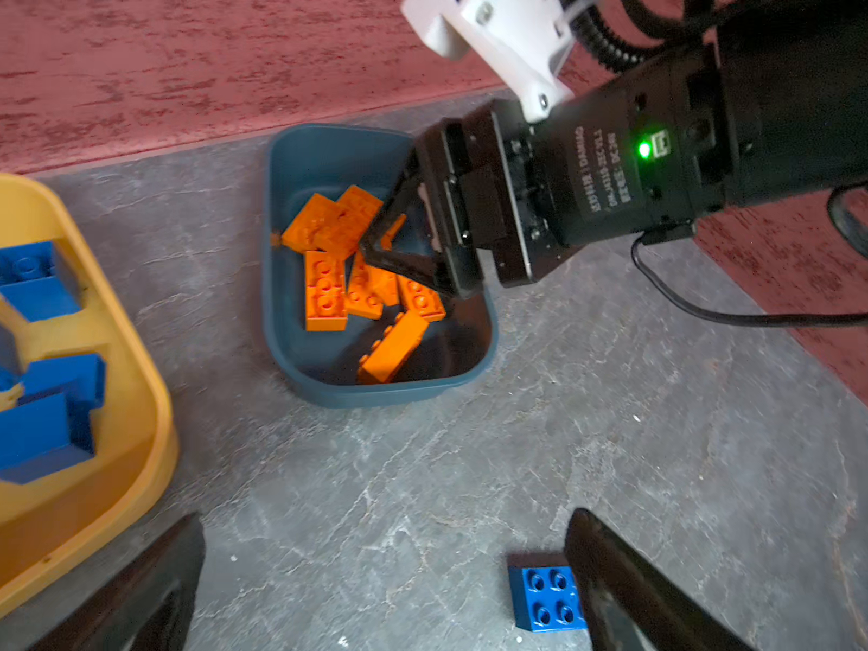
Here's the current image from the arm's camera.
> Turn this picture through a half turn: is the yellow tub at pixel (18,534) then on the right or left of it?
right
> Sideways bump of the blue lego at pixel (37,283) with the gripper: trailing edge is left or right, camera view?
right
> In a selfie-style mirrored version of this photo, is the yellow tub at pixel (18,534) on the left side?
no
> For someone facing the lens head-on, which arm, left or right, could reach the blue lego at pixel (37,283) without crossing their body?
right
